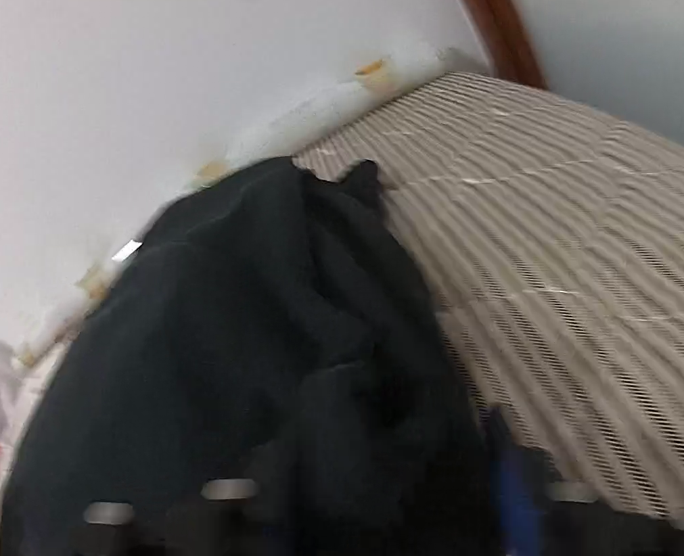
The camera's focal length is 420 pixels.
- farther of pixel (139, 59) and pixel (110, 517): pixel (139, 59)
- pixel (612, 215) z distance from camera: 15.4 cm
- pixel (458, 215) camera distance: 22.2 cm
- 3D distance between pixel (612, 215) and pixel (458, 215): 8.7 cm
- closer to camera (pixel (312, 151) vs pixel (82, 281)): pixel (312, 151)
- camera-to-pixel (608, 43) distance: 29.6 cm
